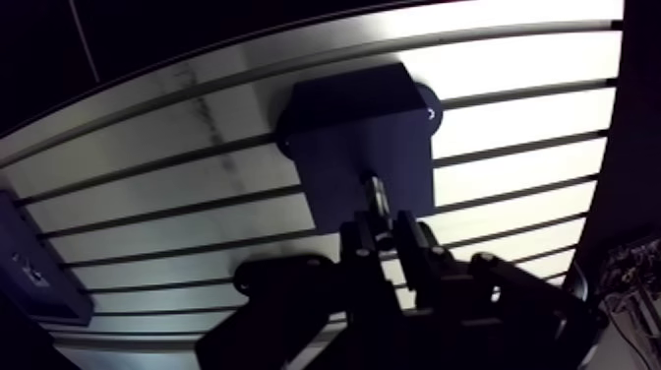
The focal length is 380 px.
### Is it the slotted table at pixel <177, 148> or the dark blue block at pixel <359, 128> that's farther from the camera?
the slotted table

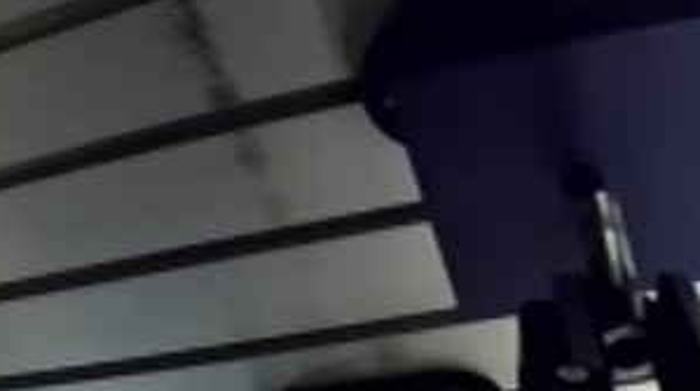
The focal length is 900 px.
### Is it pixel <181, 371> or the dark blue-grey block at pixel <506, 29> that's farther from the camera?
pixel <181, 371>

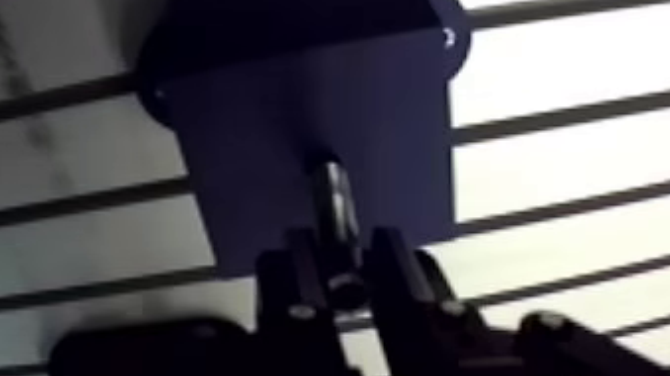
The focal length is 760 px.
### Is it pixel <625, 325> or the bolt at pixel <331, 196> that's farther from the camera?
pixel <625, 325>

